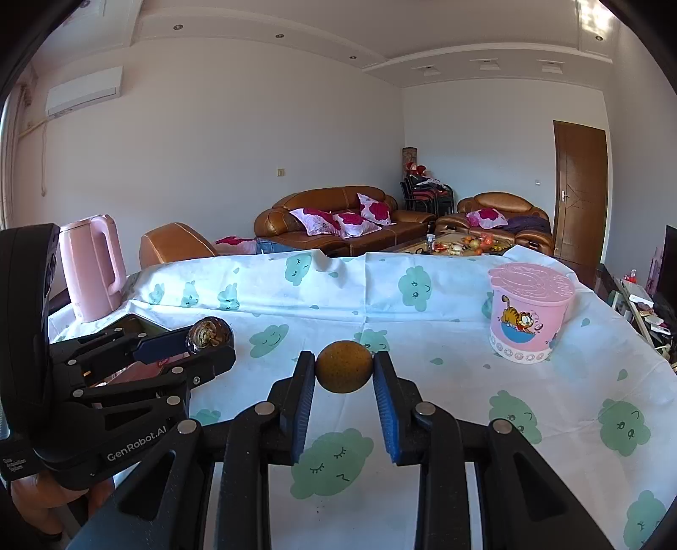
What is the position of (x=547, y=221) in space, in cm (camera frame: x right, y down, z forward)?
(257.2, -87.6, 241.1)

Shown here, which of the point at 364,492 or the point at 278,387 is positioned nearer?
the point at 278,387

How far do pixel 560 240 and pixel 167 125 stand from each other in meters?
4.931

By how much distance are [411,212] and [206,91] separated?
291.2 centimetres

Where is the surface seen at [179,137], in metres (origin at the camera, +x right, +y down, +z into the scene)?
(-1.483, -1.408, 1.715)

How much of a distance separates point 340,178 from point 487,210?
196.2cm

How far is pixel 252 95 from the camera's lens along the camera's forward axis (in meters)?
2.059

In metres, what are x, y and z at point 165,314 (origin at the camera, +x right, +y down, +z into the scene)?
(-0.310, 0.041, 0.380)

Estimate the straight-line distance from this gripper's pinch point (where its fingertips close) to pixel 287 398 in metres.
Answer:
0.051

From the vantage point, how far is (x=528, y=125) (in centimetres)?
243.9

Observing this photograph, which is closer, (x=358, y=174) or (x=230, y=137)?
(x=230, y=137)

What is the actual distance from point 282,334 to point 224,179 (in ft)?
7.943

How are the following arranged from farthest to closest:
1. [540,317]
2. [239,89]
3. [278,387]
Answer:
[239,89] > [540,317] > [278,387]

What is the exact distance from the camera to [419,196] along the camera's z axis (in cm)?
354.3

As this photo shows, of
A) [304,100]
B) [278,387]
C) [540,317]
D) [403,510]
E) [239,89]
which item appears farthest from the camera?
[304,100]

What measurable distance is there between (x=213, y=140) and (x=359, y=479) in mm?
2712

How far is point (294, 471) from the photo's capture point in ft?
0.485

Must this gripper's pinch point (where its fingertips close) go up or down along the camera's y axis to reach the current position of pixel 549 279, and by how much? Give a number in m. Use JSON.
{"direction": "up", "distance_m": 0.050}

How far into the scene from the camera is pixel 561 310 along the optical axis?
185 millimetres

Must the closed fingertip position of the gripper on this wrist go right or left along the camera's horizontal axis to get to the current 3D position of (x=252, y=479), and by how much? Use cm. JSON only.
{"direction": "left", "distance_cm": 2.2}

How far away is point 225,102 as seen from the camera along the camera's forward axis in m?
1.900

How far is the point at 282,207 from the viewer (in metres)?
2.494

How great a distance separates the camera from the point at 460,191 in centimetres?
356.6

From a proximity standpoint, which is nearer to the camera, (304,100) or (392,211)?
(304,100)

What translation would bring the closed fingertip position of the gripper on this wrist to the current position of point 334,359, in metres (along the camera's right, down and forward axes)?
(-0.004, -0.006, -0.015)

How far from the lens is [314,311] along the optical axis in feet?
1.164

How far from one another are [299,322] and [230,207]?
238.2 centimetres
